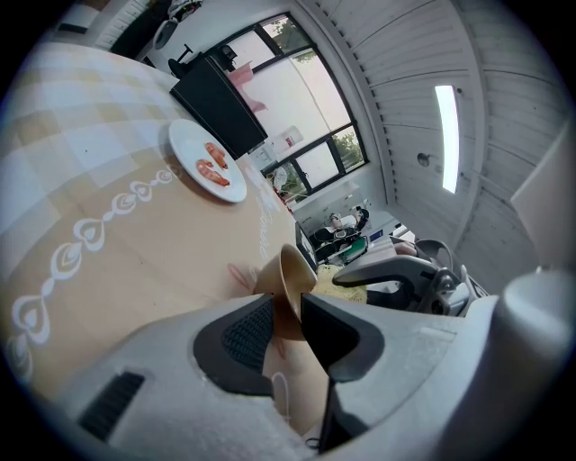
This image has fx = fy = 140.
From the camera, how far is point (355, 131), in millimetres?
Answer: 2261 millimetres
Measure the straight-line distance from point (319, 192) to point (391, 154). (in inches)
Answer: 68.0 inches
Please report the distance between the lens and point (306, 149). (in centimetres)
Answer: 241.9 centimetres
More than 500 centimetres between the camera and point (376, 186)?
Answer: no
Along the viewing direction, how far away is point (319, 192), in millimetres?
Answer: 2843 millimetres
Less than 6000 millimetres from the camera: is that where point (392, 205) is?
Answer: yes
